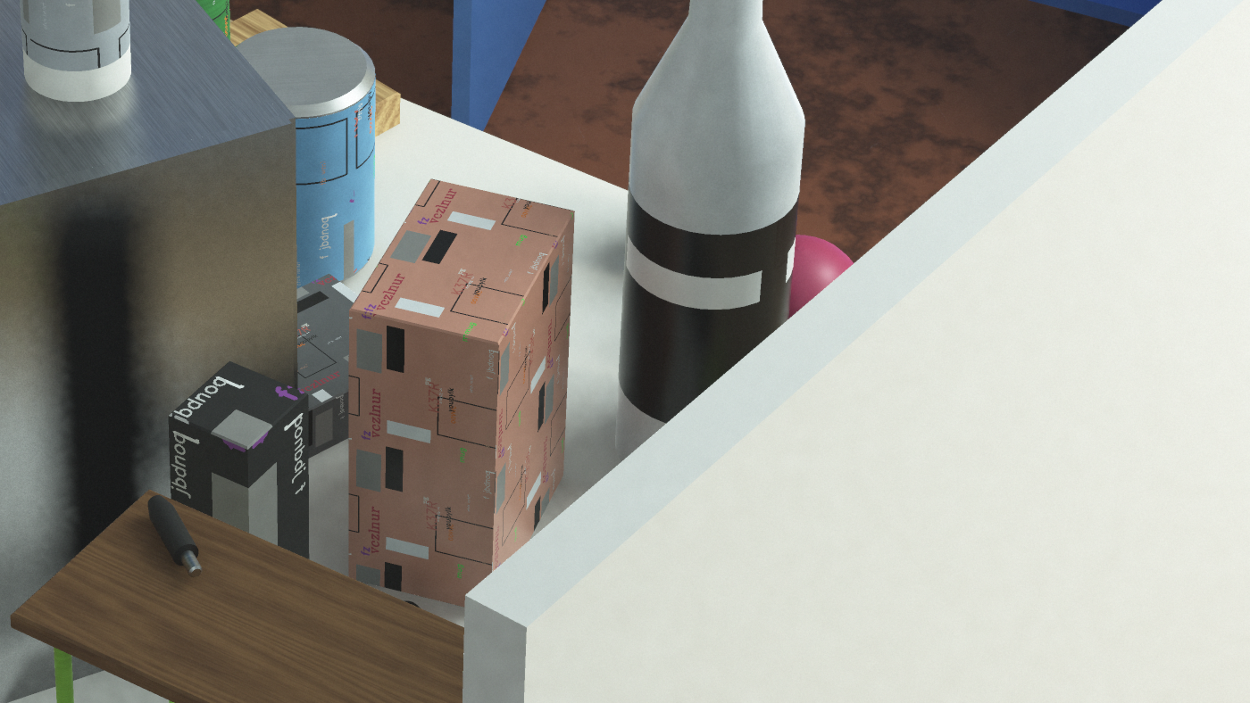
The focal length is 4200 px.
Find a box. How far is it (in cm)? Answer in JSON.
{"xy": [458, 390], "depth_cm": 178.8}
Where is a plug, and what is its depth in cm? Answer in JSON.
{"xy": [174, 534], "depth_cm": 157.3}
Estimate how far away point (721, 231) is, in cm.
183.6
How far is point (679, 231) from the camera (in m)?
1.840
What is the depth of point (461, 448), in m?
1.807
